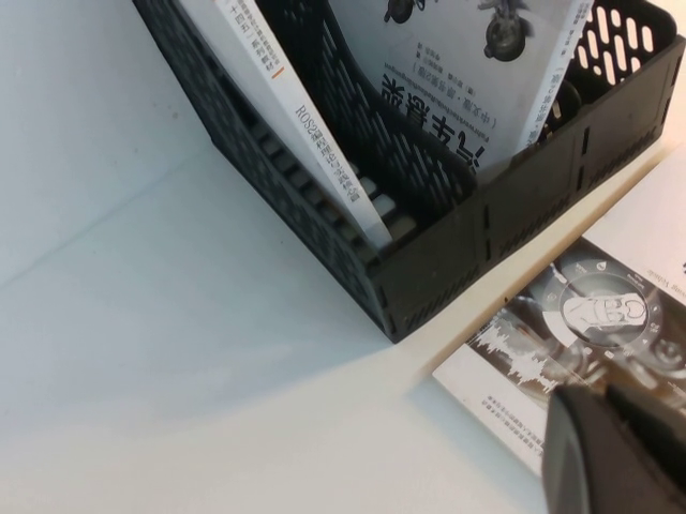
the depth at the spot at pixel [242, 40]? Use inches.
Around 9.7 inches.

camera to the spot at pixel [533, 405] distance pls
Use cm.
Looks like 36.7 centimetres.

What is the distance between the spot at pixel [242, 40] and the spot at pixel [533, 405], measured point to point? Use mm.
My estimate is 251 millimetres.

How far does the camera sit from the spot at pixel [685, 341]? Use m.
0.369 metres from the camera.

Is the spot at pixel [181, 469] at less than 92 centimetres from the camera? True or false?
True

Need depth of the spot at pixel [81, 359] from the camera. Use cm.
It's about 50.7 centimetres away.

